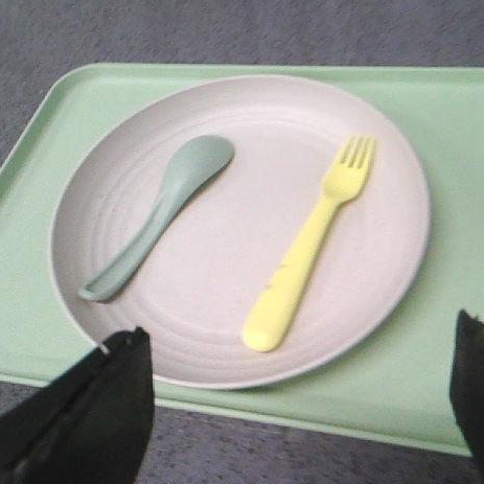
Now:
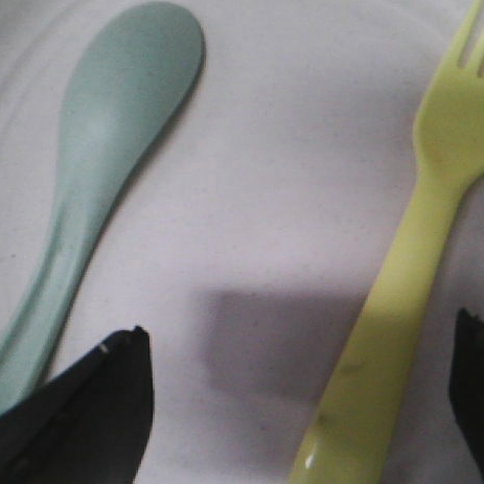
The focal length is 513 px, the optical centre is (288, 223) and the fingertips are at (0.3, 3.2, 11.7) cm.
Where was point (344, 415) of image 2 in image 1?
[278, 284]
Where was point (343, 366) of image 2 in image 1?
[279, 266]
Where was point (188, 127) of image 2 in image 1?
[221, 180]
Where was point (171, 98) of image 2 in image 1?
[217, 165]
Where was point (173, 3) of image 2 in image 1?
[221, 137]
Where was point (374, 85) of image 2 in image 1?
[307, 169]
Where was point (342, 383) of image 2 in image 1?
[278, 271]
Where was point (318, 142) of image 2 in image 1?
[280, 189]
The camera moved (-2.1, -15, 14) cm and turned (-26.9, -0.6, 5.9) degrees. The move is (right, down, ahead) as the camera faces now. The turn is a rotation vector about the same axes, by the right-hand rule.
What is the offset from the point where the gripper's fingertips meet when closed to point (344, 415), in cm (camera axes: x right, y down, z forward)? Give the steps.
Same point in image 1: (278, 284)
Lens distortion: small
Without the rotation = (278, 284) rotated by (26.9, 0.6, -5.9) degrees = (277, 36)
Parallax in y = 36 - 415 = -379 px
Pixels from centre = 36 - 223 = -187 px
Depth = (focal length × move down - pixels from centre × move ahead) / parallax = (513 × (-15) - (-187) × 14) / (-379) = (-7695 - (-2618)) / (-379) = -5077 / (-379) = 13.4 cm
Right of the camera = (x - centre x) × depth / focal length = (344 - 288) × 13.4 / 513 = 1.5 cm
Down from the camera = (y - centre y) × depth / focal length = (415 - 223) × 13.4 / 513 = 5.0 cm
Offset = (right, down, depth) - fingertips = (1.5, 5.0, 13.4) - (0.3, 3.2, 11.7) = (1.2, 1.8, 1.7) cm
Between the fingers? no
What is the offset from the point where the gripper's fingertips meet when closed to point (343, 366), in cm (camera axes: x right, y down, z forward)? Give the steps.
Same point in image 1: (279, 266)
Lens distortion: small
Without the rotation = (279, 266) rotated by (26.9, 0.6, -5.9) degrees = (276, 16)
Parallax in y = 16 - 366 = -350 px
Pixels from centre = 16 - 223 = -207 px
Depth = (focal length × move down - pixels from centre × move ahead) / parallax = (513 × (-15) - (-207) × 14) / (-350) = (-7695 - (-2898)) / (-350) = -4797 / (-350) = 13.7 cm
Right of the camera = (x - centre x) × depth / focal length = (343 - 288) × 13.7 / 513 = 1.5 cm
Down from the camera = (y - centre y) × depth / focal length = (366 - 223) × 13.7 / 513 = 3.8 cm
Offset = (right, down, depth) - fingertips = (1.5, 3.8, 13.7) - (0.3, 3.2, 11.7) = (1.2, 0.6, 2.0) cm
Between the fingers? no
